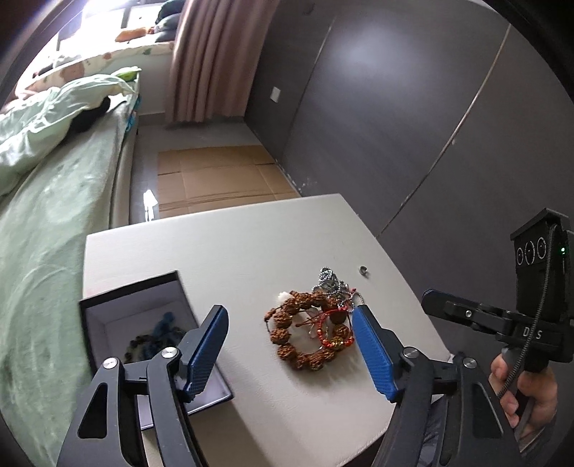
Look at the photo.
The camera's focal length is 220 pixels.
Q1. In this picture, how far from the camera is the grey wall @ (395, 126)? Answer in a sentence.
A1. I'd say 56.8 centimeters.

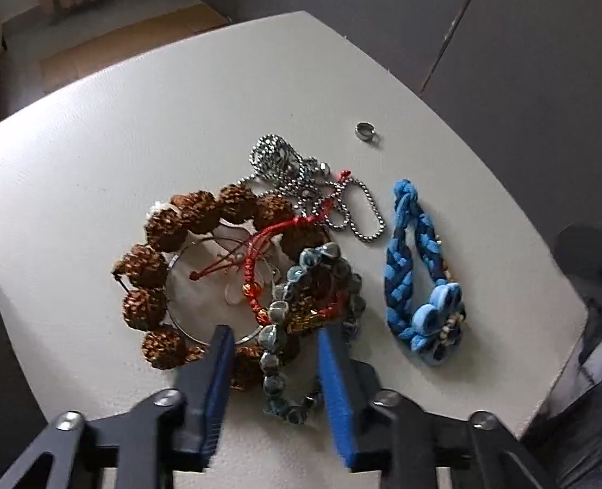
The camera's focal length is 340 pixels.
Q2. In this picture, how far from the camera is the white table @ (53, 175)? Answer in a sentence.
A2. I'd say 15.2 centimeters.

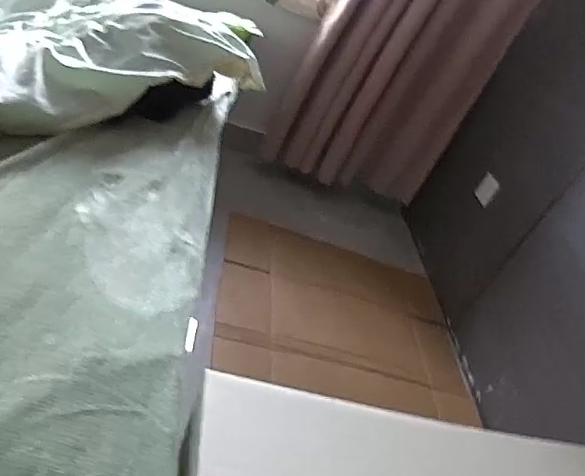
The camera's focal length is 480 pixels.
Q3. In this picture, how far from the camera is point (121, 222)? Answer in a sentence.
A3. I'd say 42.7 centimeters.

